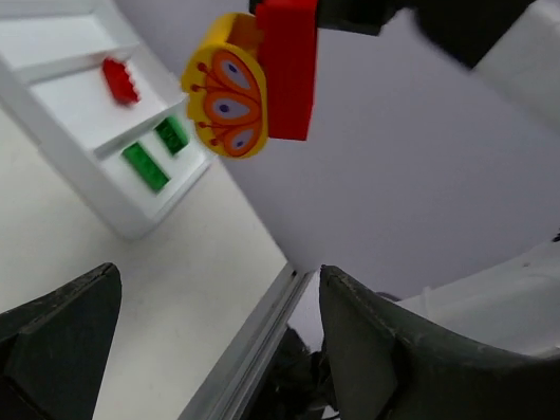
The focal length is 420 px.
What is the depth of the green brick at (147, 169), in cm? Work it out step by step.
Physical span ≈ 6.5 cm
Edges: (129, 147), (163, 187)
Apparent span = √((163 - 129)² + (187 - 147)²) = 52 px
Distance = focal length · physical span / apparent span = 420 · 6.5 / 52 = 52.5 cm
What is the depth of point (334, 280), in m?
0.126
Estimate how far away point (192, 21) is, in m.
0.702
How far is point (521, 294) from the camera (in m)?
0.359
